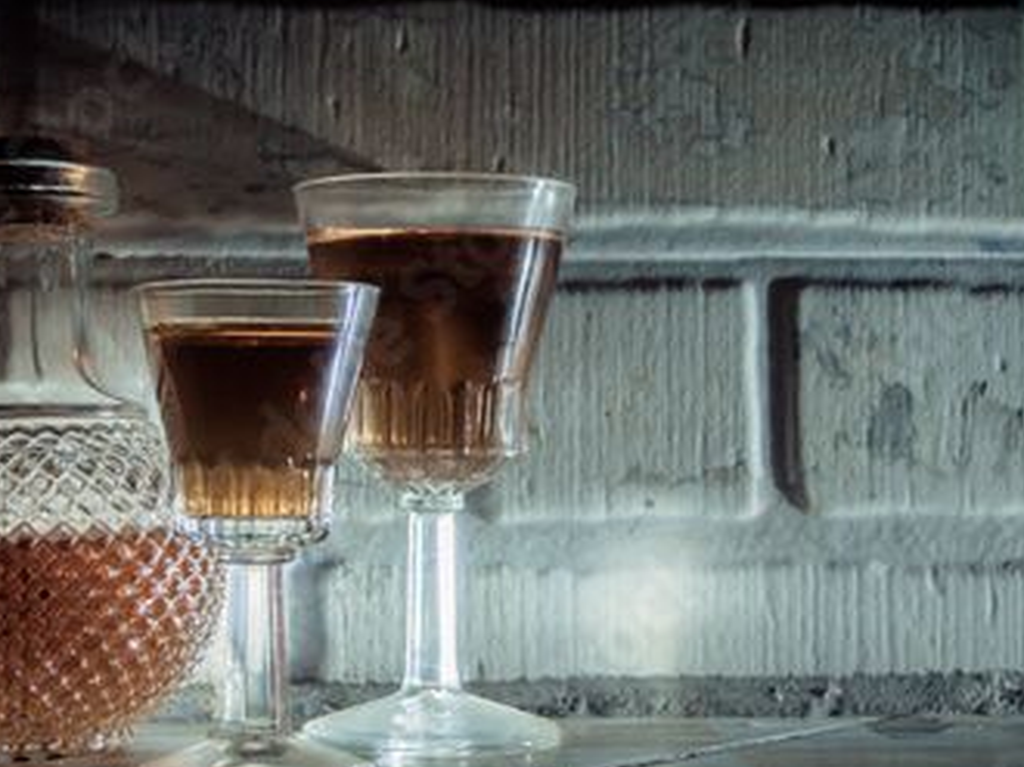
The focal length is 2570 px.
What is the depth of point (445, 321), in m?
0.592
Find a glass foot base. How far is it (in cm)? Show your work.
Position in the image: (435, 728)
Endpoints: (308, 725), (560, 731)
Apparent span = sqrt((560 - 308)^2 + (731 - 725)^2) = 252 px
Physical span: about 5.7 cm
Depth = focal length * physical span / apparent span = 2570 * 5.7 / 252 = 58.1 cm
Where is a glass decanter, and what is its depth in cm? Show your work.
Position in the image: (1, 495)
Endpoints: (1, 141), (1, 756)
Apparent span = 756 - 141 = 615 px
Physical span: about 13.8 cm
Depth = focal length * physical span / apparent span = 2570 * 13.8 / 615 = 57.7 cm
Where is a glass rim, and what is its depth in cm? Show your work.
Position in the image: (435, 178)
Endpoints: (296, 184), (575, 187)
Apparent span = sqrt((575 - 296)^2 + (187 - 184)^2) = 279 px
Physical span: about 6.4 cm
Depth = focal length * physical span / apparent span = 2570 * 6.4 / 279 = 59.0 cm
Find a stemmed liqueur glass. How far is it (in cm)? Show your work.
Position in the image: (439, 408)
Endpoints: (432, 756), (439, 178)
Apparent span = sqrt((439 - 432)^2 + (756 - 178)^2) = 578 px
Physical span: about 13.3 cm
Depth = focal length * physical span / apparent span = 2570 * 13.3 / 578 = 59.1 cm
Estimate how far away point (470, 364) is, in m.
0.595
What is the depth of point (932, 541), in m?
0.653
